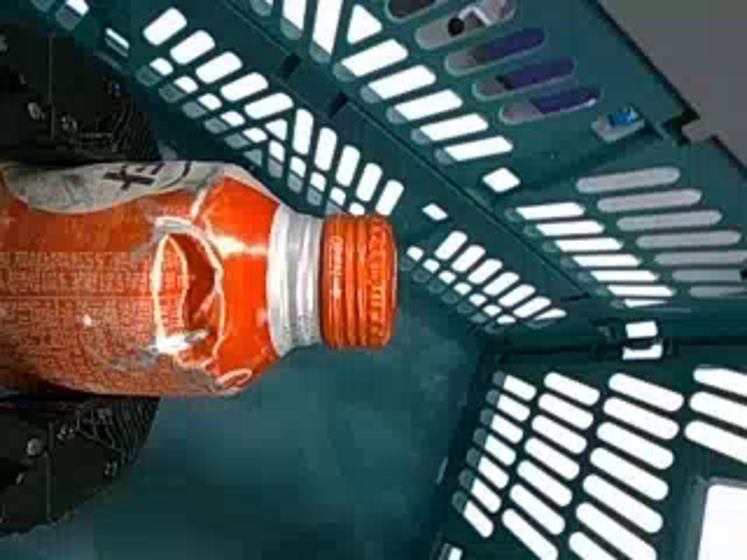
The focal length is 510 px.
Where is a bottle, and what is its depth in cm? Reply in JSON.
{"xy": [129, 278], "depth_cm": 12.3}
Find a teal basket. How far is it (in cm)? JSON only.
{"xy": [608, 262], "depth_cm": 23.2}
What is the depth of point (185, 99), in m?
0.263
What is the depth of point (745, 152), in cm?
15.1
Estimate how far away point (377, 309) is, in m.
0.134
